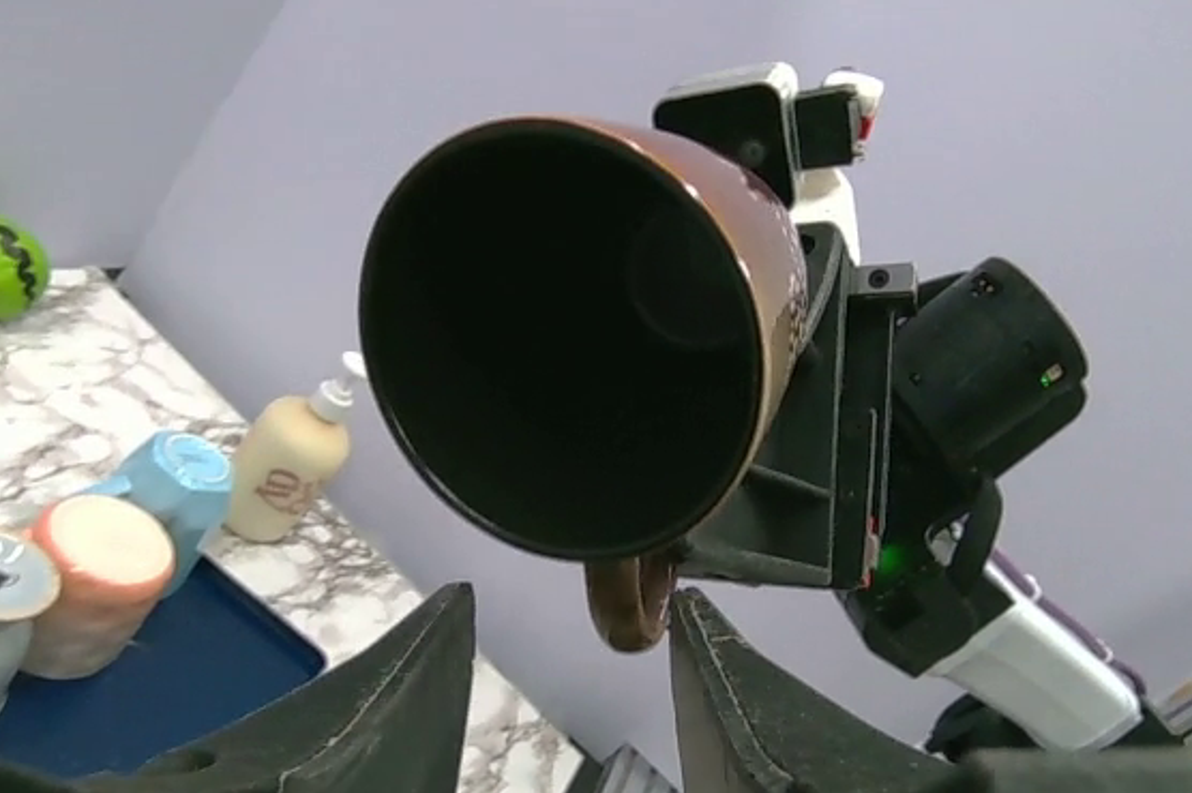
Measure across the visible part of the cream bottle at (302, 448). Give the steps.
Actual span: about 7.4 cm
Opposite edges: (260, 418), (335, 471)
Apparent span = sqrt((335 - 260)^2 + (471 - 418)^2) = 92 px
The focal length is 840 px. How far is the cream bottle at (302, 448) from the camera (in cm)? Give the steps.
Distance = focal length * actual span / apparent span = 840 * 7.4 / 92 = 67.6 cm
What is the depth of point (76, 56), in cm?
65.6
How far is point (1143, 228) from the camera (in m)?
0.656
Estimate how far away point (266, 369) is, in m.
0.889
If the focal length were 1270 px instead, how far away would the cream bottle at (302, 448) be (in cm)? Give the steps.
Distance = focal length * actual span / apparent span = 1270 * 7.4 / 92 = 102.2 cm
